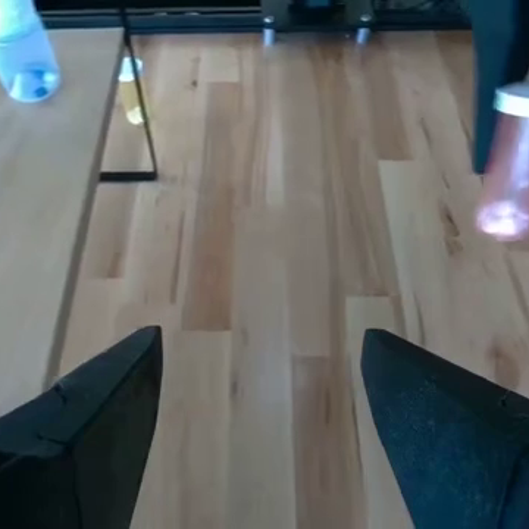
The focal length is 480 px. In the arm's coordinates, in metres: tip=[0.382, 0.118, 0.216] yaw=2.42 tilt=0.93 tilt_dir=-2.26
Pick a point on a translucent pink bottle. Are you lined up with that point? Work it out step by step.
Translucent pink bottle: at (519, 162)
Where the gripper would land, going straight down: (266, 498)
Error right in the image ≈ 0.103 m
Error up in the image ≈ 0.092 m
Image right, in the arm's axes = (cos(yaw), sin(yaw)) = (cos(2.42), sin(2.42)) = (-0.751, 0.661)
Image up, in the arm's axes = (-sin(yaw), cos(yaw)) = (-0.661, -0.751)
Move = error right × image right + error up × image up = 0.103 × (-0.751, 0.661) + 0.092 × (-0.661, -0.751) = (-0.138, -0.001) m
Target = tip + move = (0.382, 0.118) + (-0.138, -0.001) = (0.244, 0.117) m
Length of the move = √((-0.138)² + (-0.001)²) = 0.138 m
Lined up (within 0.02 m)? 0.138 ≥ 0.02, so no
